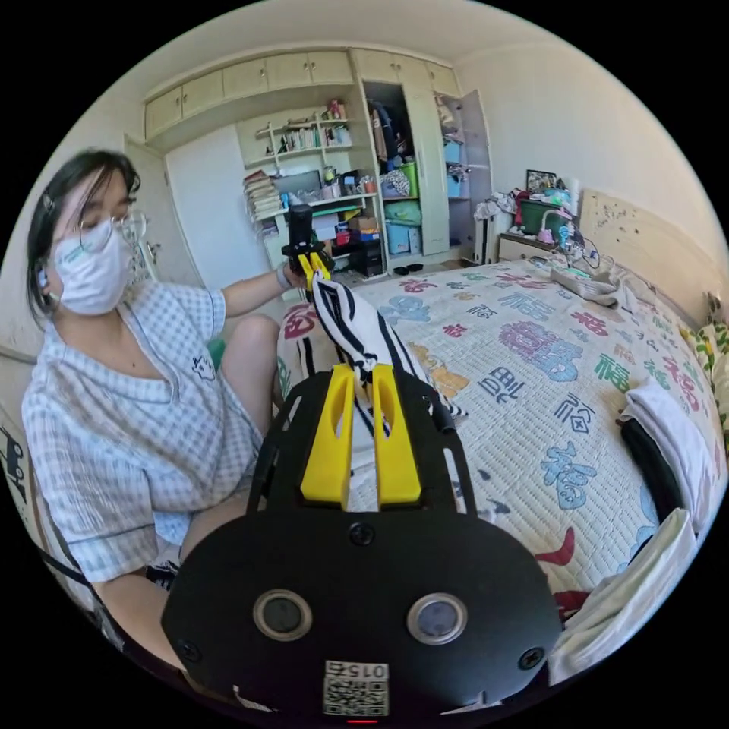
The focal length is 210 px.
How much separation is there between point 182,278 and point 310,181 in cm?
171.6

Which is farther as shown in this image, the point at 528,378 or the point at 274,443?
the point at 528,378

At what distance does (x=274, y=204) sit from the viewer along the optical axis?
1546 millimetres

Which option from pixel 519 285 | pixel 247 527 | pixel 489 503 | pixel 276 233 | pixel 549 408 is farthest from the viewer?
pixel 276 233

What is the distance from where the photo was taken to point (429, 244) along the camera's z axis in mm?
2254

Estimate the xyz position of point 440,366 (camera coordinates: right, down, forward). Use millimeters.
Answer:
(143, -5, 386)

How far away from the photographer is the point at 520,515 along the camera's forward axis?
171mm

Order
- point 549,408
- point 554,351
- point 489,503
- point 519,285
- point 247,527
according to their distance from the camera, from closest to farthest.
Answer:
point 247,527
point 489,503
point 549,408
point 554,351
point 519,285

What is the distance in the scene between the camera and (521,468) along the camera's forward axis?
21.4cm

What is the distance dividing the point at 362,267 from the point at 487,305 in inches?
79.33

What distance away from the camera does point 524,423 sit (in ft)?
0.857

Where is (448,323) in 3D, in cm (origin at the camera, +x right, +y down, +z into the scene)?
(20.5, -11.1, 48.9)

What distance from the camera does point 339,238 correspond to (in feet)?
7.295

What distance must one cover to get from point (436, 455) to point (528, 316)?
0.598 m

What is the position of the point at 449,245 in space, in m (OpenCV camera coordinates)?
(1.102, -1.595, 2.375)

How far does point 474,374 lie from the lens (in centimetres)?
35.3

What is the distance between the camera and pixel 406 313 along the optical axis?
1.836 feet

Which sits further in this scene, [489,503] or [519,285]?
[519,285]

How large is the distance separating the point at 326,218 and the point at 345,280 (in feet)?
2.481

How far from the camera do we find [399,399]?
0.093 metres

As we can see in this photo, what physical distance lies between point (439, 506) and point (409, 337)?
43.7cm

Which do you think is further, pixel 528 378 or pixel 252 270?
pixel 252 270
